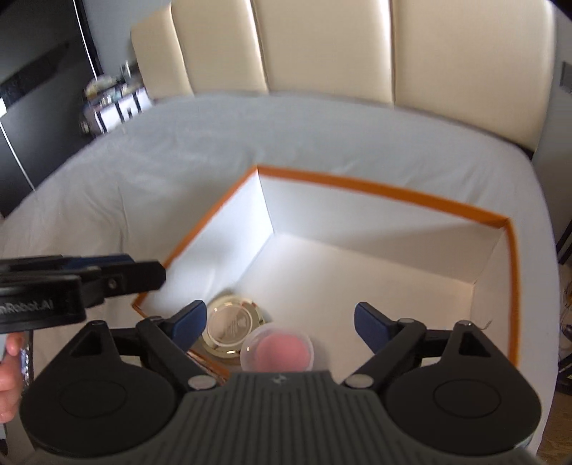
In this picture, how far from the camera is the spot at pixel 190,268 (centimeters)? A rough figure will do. 27 centimeters
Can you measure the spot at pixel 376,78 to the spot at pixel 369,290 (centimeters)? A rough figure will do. 66 centimeters
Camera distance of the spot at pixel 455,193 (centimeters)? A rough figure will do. 41 centimeters
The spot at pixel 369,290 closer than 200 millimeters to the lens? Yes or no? No
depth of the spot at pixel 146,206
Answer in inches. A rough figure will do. 21 inches
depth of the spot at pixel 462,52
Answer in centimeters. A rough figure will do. 43 centimeters
